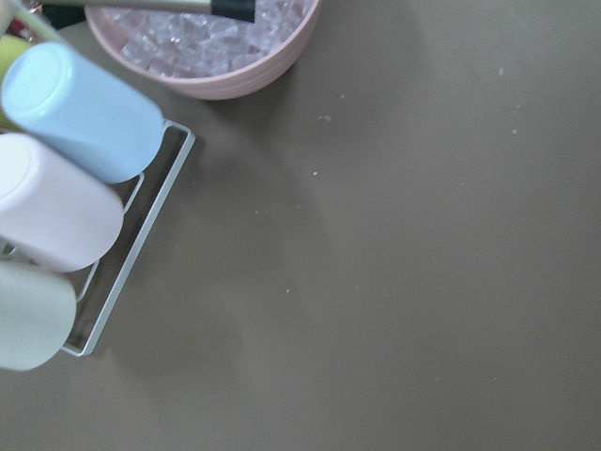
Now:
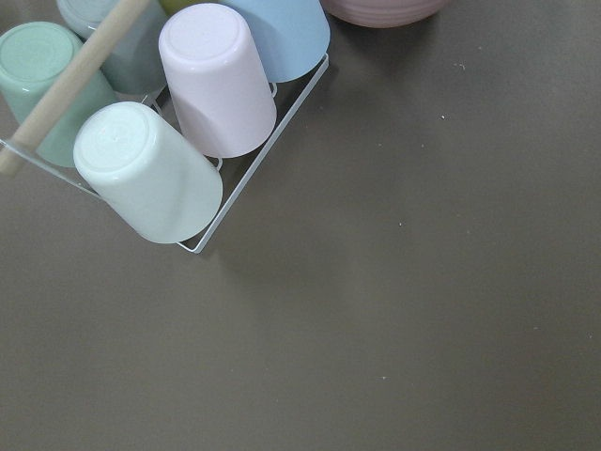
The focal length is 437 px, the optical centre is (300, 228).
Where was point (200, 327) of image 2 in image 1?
[100, 430]
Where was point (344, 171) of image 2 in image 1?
[223, 245]
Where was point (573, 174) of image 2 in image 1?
[450, 211]
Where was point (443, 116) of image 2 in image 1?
[314, 173]
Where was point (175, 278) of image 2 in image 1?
[70, 383]
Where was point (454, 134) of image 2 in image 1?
[327, 190]
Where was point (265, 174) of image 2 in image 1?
[146, 260]
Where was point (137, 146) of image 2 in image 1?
out of view
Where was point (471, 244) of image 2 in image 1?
[358, 301]
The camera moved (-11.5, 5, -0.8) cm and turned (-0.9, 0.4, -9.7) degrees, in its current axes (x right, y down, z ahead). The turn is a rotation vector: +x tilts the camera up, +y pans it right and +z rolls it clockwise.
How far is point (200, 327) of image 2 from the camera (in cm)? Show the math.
In image 1: (100, 430)
Lens distortion: small
Without the rotation = (100, 430) rotated by (0.9, -0.4, 9.7) degrees = (67, 386)
Disparity in x = 67 - 200 = -133 px
Pixels from centre = 67 - 300 = -233 px
Depth = (focal length * move right - pixels from centre * move ahead) / disparity = (437 * (-11.5) - (-233) * (-0.8)) / (-133) = (-5025.5 - 186.4) / (-133) = -5211.9 / (-133) = 39.2 cm
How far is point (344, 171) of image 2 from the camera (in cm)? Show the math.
In image 1: (223, 245)
Lens distortion: small
Without the rotation = (223, 245) rotated by (0.9, -0.4, 9.7) degrees = (219, 225)
Disparity in x = 219 - 344 = -125 px
Pixels from centre = 219 - 300 = -81 px
Depth = (focal length * move right - pixels from centre * move ahead) / disparity = (437 * (-11.5) - (-81) * (-0.8)) / (-125) = (-5025.5 - 64.8) / (-125) = -5090.3 / (-125) = 40.7 cm
